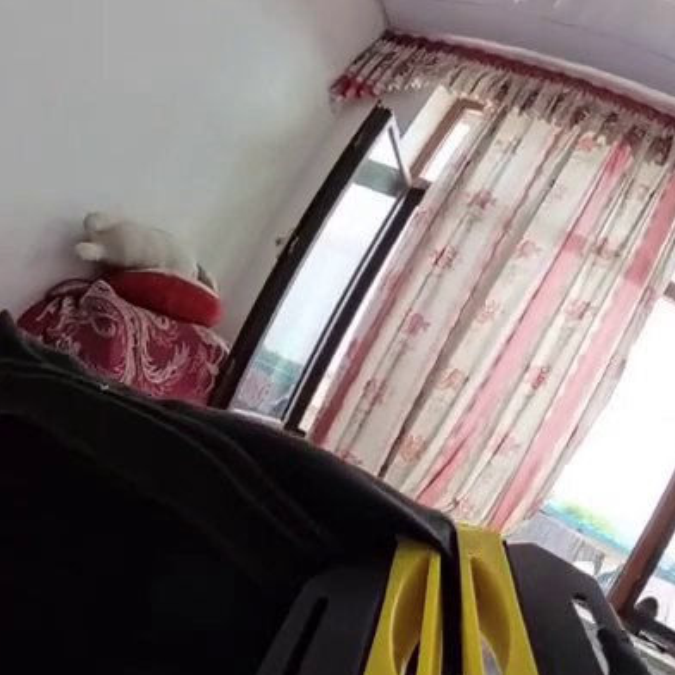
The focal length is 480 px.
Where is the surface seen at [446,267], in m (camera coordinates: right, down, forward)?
(0.512, -0.353, 2.391)

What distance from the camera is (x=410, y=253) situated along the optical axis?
2.454 metres

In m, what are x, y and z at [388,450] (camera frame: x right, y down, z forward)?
(0.233, 0.512, 2.211)

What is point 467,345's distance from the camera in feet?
7.431

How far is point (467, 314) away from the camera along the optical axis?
2305 millimetres

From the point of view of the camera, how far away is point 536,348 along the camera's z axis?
221.6 cm

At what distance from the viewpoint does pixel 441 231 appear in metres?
2.455

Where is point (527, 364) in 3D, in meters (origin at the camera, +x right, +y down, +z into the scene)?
(0.884, 0.089, 2.209)

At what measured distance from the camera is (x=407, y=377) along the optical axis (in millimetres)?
2280

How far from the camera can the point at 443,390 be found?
7.316 ft

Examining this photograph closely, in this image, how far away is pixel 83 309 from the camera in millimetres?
1741

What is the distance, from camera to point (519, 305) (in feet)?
7.450
